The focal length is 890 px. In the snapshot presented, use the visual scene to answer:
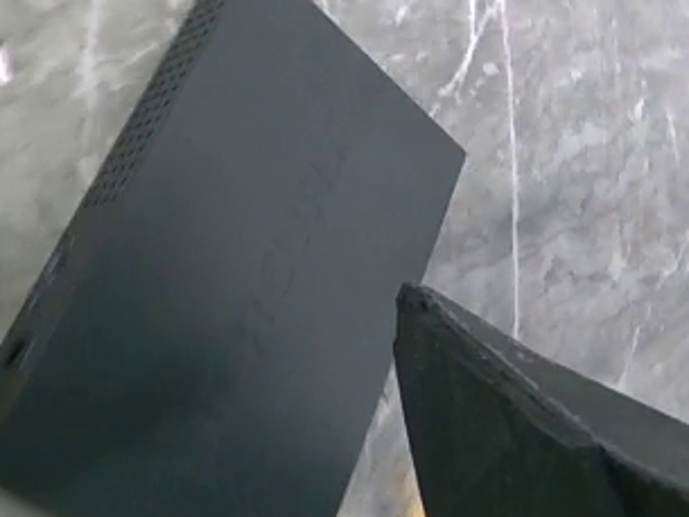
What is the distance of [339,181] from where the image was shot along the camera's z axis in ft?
0.848

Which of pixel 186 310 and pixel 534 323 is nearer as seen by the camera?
pixel 186 310

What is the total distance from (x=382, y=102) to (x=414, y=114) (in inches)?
0.55

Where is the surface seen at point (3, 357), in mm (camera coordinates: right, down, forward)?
(-81, 24, 203)

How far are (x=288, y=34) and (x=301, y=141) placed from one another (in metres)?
0.031

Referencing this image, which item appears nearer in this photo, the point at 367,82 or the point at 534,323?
the point at 367,82

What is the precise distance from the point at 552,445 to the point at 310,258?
0.162 meters

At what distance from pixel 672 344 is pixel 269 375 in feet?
0.818

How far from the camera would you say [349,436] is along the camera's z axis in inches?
9.93

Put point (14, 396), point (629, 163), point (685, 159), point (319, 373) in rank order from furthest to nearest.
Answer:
point (685, 159) > point (629, 163) > point (319, 373) > point (14, 396)

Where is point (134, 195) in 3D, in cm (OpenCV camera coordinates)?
(-5.1, -1.5, 21.1)

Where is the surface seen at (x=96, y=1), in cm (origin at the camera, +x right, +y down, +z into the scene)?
(-6.8, -7.1, 23.4)

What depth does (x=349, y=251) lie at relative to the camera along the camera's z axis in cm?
25.9

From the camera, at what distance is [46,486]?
0.190m

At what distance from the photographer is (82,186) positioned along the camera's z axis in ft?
0.746

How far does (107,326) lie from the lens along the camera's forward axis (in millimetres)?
204

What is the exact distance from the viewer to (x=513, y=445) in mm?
100

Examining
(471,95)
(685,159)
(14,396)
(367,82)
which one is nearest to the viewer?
(14,396)

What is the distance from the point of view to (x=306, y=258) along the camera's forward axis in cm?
24.7

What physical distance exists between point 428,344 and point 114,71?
0.468 ft

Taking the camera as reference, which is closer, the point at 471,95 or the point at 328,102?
the point at 328,102

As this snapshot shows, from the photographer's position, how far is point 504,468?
0.336ft

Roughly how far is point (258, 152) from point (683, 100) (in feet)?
0.948
